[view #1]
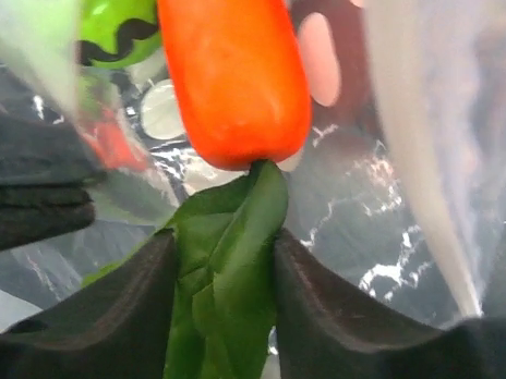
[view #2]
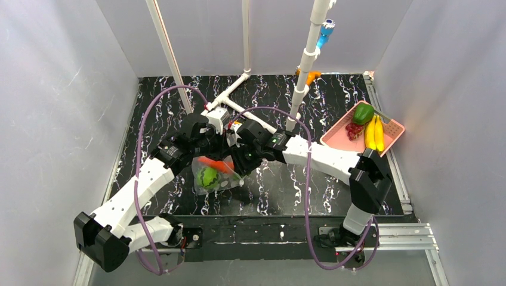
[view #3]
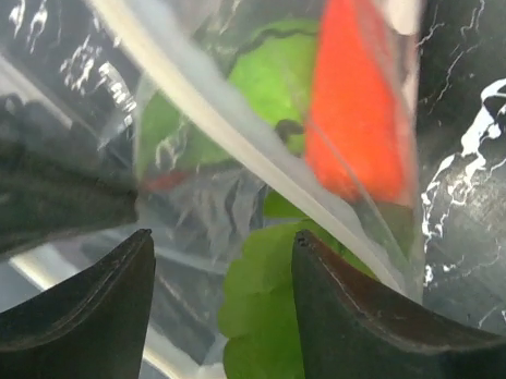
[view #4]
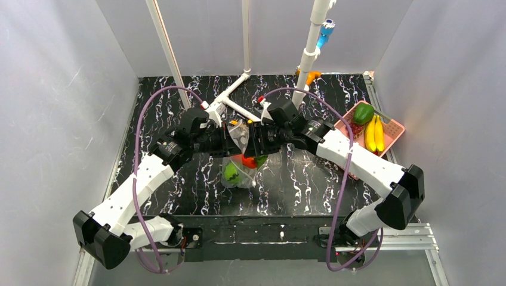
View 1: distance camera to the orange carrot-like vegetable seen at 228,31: 14.7 centimeters
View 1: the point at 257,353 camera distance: 14.2 centimeters
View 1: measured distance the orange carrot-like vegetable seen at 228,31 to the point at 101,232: 21.0 centimeters
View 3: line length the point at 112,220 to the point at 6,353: 9.5 centimeters
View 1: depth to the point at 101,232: 31.6 centimeters
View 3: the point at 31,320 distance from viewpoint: 7.4 centimeters
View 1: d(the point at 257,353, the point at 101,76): 19.4 centimeters
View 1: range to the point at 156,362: 10.7 centimeters
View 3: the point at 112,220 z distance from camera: 14.3 centimeters
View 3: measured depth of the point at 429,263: 32.8 centimeters
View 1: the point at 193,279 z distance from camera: 13.6 centimeters
